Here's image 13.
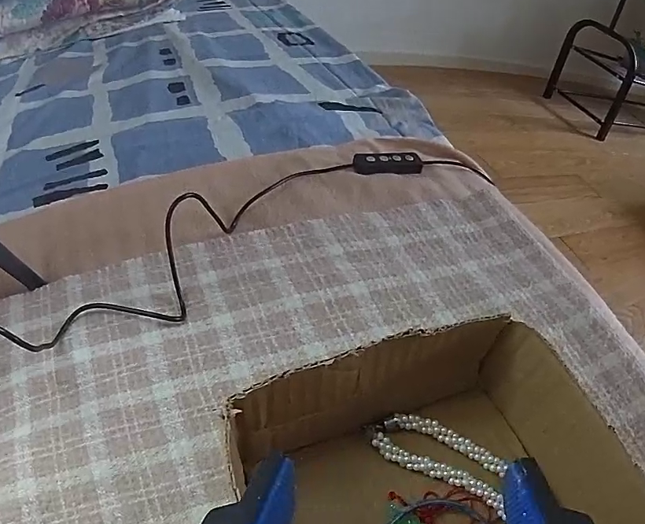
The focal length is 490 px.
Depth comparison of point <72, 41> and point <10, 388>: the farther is point <72, 41>.
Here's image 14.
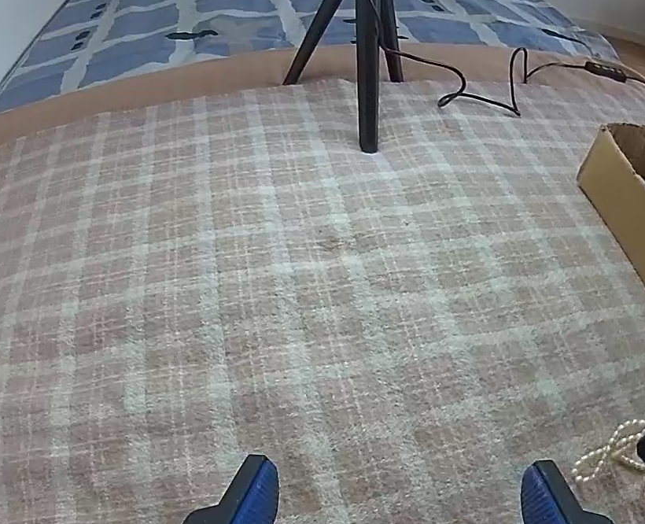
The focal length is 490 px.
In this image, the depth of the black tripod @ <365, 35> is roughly 374 mm.
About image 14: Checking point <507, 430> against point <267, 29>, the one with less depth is point <507, 430>.
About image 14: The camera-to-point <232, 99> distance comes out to 454 mm.
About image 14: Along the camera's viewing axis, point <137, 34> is 635 mm out.
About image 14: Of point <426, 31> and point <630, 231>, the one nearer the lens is point <630, 231>.
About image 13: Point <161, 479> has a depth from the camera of 229 mm.
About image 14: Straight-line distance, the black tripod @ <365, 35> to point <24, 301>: 328 mm.
